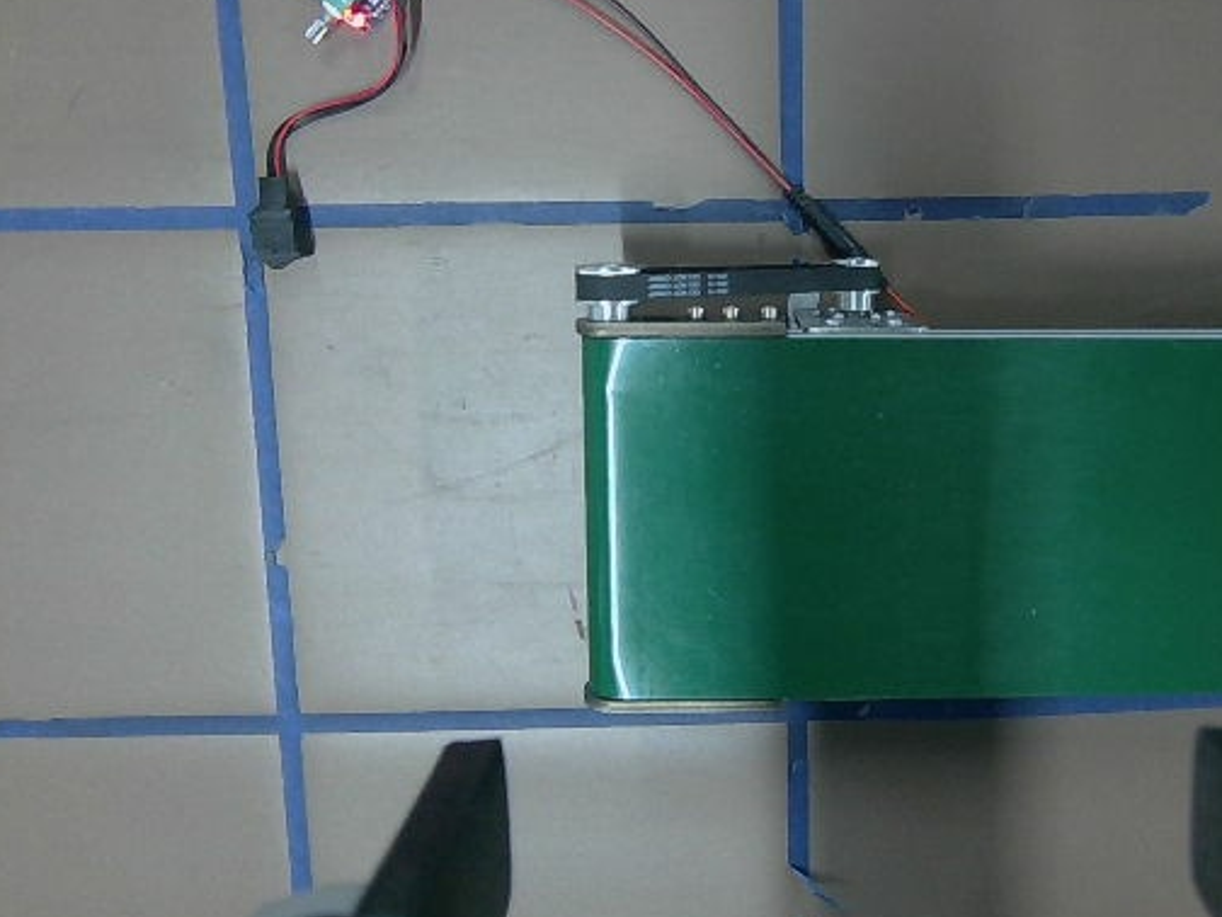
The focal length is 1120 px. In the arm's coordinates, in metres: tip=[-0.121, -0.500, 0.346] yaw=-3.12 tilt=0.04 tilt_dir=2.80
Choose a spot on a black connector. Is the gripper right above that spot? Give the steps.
Black connector: at (280, 219)
Spot straight below the gripper: (762, 413)
Error right in the picture ≈ -0.200 m
Error up in the picture ≈ 0.078 m
Picture right, in the arm's axes = (cos(yaw), sin(yaw)) = (cos(-3.12), sin(-3.12)) = (-1.000, -0.022)
Picture up, in the arm's axes = (-sin(yaw), cos(yaw)) = (0.022, -1.000)
Move = error right · picture right + error up · picture up = -0.200 · (-1.000, -0.022) + 0.078 · (0.022, -1.000) = (0.202, -0.074) m
Goal = tip + move = (-0.121, -0.500) + (0.202, -0.074) = (0.081, -0.574) m
Length of the move = √(0.202² + (-0.074)²) = 0.215 m
Lined up (within 0.02 m)? 0.215 ≥ 0.02, so no
